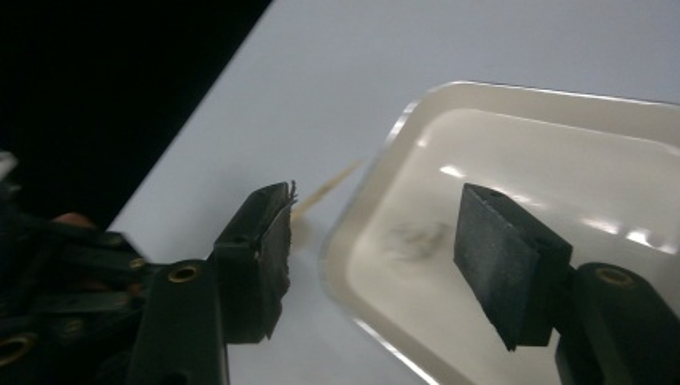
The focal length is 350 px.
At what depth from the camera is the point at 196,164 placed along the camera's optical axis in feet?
1.293

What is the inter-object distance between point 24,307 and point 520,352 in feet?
0.765

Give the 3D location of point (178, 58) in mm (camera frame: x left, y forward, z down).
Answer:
(382, 825, -318)

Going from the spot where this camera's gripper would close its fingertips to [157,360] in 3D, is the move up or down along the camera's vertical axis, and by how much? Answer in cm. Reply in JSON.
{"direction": "down", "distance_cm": 1.7}

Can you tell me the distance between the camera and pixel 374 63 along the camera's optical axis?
11.73 inches

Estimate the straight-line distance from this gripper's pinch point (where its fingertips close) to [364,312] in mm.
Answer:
96

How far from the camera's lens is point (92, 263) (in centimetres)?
18.8

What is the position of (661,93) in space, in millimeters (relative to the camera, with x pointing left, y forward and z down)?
(-154, 166, -47)

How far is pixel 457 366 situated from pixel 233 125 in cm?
32.3

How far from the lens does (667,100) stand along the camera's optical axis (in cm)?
16.3

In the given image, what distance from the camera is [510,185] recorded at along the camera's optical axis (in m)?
0.185

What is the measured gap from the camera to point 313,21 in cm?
39.2

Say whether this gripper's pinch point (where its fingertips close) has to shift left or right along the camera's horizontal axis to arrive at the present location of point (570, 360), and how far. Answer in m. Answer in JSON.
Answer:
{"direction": "right", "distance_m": 0.034}

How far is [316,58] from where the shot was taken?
352 mm

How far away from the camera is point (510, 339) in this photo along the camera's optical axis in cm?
7.7

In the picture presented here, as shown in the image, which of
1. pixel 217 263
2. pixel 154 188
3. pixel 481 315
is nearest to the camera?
pixel 217 263

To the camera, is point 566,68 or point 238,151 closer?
point 566,68

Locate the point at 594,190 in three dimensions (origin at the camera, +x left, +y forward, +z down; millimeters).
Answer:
(-119, 162, -1)

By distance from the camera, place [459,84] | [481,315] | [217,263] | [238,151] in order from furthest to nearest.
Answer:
[238,151] > [459,84] > [481,315] > [217,263]

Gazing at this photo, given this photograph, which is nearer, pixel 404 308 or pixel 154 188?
pixel 404 308

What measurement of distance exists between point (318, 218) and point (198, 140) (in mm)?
242

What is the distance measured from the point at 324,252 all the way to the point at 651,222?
15.7 centimetres

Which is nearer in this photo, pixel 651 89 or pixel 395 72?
pixel 651 89

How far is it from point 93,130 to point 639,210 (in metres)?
1.000

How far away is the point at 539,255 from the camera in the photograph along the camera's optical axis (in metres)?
0.067

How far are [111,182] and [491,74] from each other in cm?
94.4

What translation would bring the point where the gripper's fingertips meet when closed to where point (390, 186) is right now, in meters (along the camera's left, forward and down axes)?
(-0.024, 0.113, -0.010)
